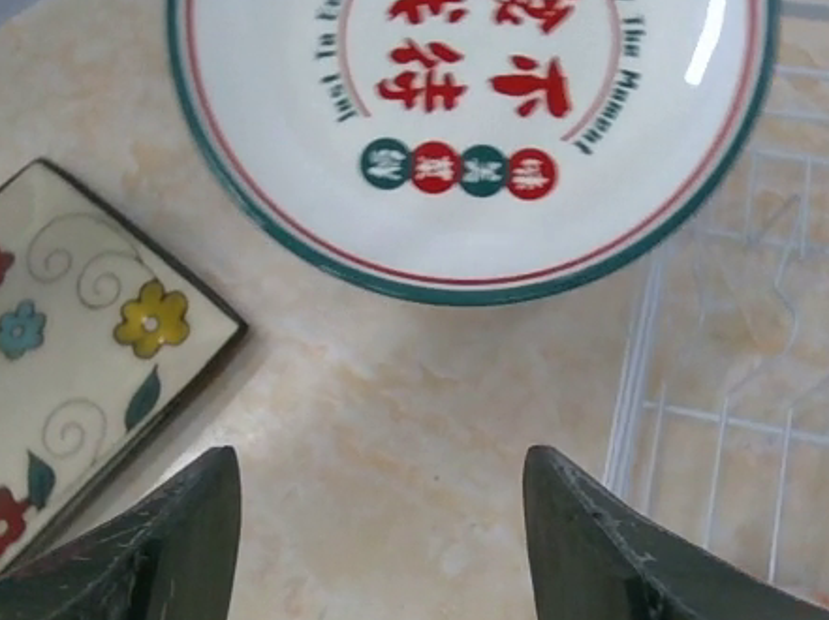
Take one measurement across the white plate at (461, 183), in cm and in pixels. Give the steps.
Physical span ≈ 18.4 cm
Edge pixels: (183, 100), (760, 100)
Apparent span = 760 - 183 = 577 px
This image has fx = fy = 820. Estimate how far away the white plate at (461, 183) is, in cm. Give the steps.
Depth = focal length × physical span / apparent span = 820 × 18.4 / 577 = 26.1 cm
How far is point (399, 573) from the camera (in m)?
0.416
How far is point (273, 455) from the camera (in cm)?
45.2
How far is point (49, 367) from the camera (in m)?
0.481
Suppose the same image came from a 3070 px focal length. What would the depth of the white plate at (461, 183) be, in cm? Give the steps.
Depth = focal length × physical span / apparent span = 3070 × 18.4 / 577 = 97.9 cm
